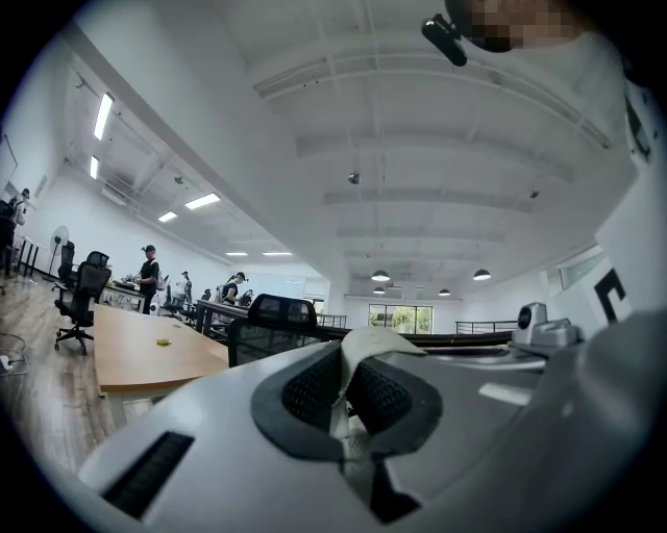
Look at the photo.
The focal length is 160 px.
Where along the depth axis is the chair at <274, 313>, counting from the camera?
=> About 78.6 centimetres
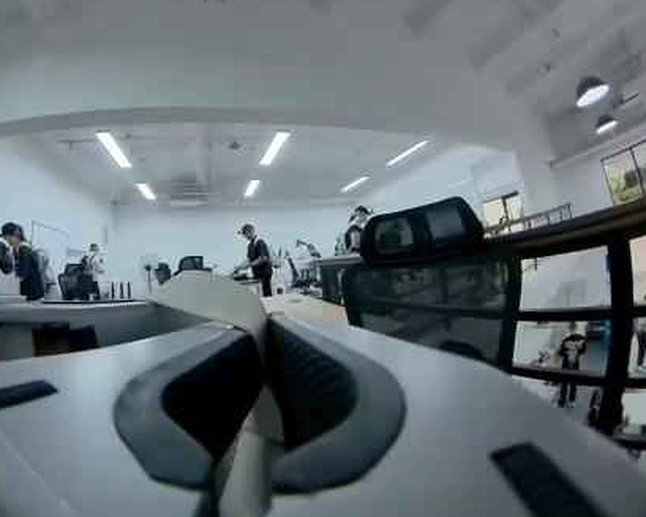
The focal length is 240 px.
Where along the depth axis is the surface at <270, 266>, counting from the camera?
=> About 363.7 centimetres
